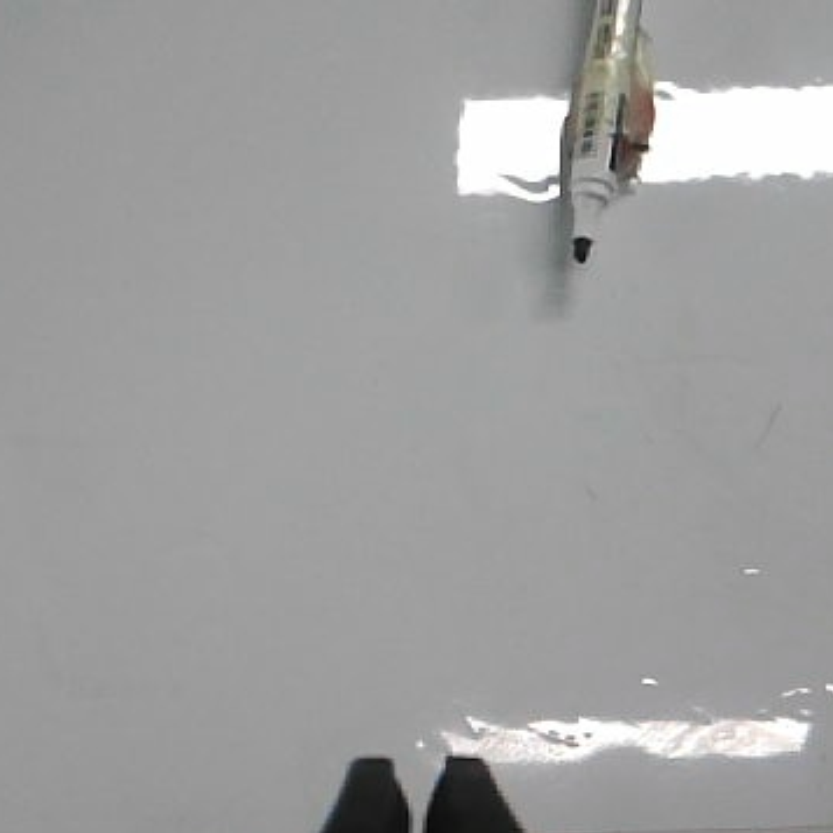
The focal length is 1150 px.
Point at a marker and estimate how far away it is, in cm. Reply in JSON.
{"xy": [610, 122], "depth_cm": 37.1}
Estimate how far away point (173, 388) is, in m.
0.36
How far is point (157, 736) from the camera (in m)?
0.33
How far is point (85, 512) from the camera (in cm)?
35.2
